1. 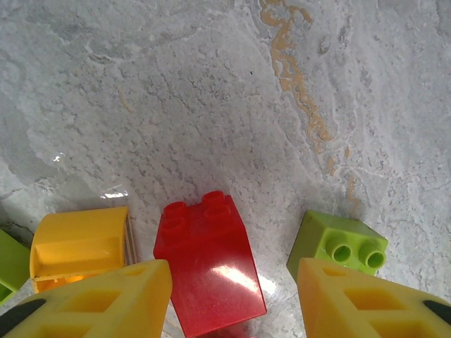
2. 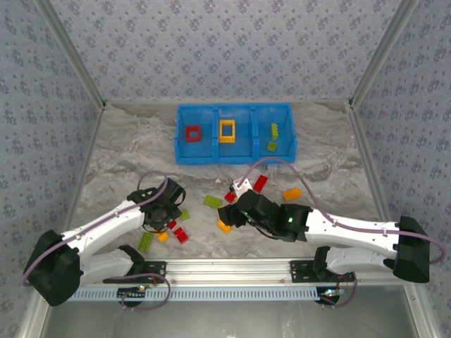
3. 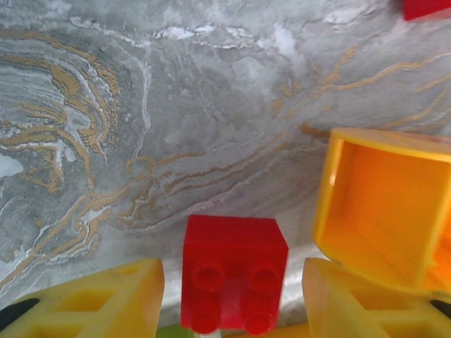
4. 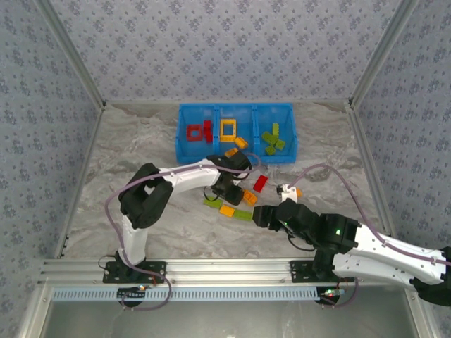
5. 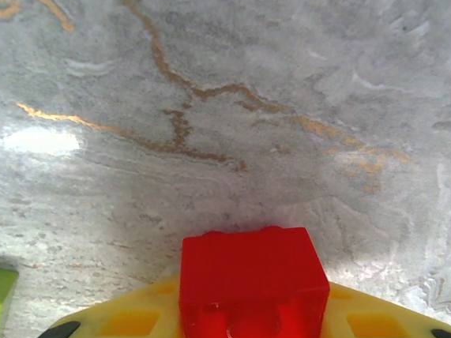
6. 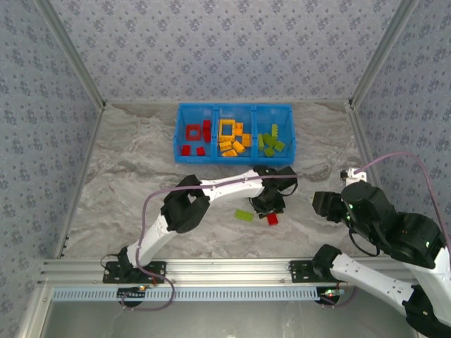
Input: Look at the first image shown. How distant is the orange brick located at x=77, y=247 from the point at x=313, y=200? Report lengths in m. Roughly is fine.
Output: around 0.10 m
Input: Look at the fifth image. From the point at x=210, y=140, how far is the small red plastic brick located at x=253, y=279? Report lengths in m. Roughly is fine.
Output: around 0.03 m
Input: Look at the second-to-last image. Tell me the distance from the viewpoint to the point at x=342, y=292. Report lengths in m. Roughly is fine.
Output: around 0.07 m
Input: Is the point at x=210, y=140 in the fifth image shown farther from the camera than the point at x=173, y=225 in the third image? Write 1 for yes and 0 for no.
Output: 0
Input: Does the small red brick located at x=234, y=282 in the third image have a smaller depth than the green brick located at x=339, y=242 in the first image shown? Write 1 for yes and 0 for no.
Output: 1
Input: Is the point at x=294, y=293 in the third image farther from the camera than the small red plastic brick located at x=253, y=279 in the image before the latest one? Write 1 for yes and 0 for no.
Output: 1
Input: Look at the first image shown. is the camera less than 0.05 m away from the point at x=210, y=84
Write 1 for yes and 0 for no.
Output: 0
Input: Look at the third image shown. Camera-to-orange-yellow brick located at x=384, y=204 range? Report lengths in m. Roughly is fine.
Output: around 0.06 m
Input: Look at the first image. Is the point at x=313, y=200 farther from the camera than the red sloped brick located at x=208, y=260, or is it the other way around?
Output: the point at x=313, y=200
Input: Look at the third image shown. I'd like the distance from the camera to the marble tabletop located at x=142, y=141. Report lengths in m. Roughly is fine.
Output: around 0.09 m
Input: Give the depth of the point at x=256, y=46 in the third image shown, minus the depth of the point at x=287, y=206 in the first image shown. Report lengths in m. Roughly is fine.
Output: -0.04 m
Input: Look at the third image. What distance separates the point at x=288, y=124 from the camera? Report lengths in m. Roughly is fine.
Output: around 0.09 m
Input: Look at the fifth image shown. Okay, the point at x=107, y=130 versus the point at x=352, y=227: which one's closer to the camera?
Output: the point at x=107, y=130
